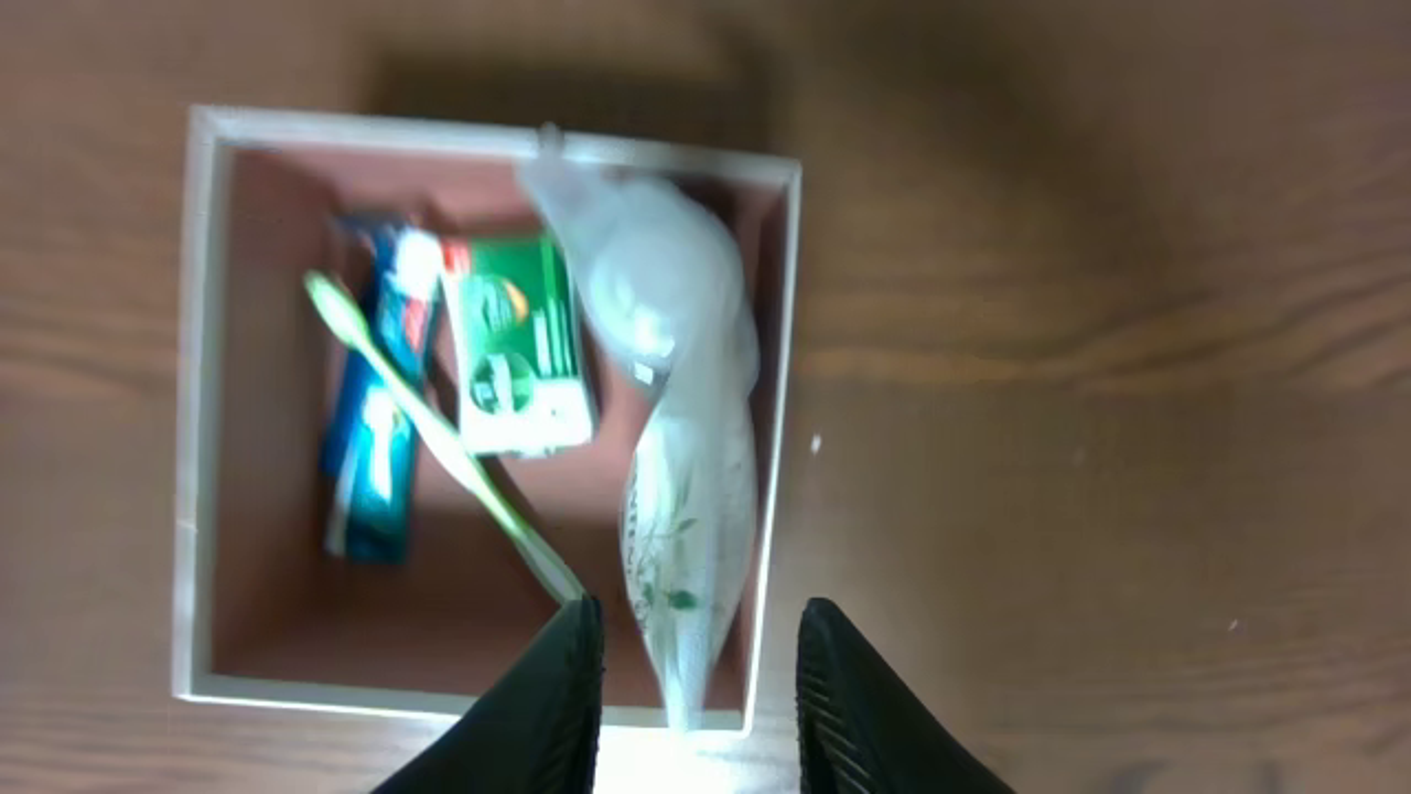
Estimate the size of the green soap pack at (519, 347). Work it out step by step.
Real size ≈ 8.9 cm
Edges: (507, 239), (531, 453)
Apparent size = √((531 - 507)² + (453 - 239)²) = 215 px
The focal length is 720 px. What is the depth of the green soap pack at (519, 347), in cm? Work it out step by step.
Distance = focal length × real size / apparent size = 720 × 8.9 / 215 = 29.8 cm
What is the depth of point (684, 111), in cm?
31.7
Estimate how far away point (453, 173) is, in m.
0.269
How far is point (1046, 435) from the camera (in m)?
0.332
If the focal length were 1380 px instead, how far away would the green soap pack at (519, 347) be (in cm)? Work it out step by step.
Distance = focal length × real size / apparent size = 1380 × 8.9 / 215 = 57.1 cm
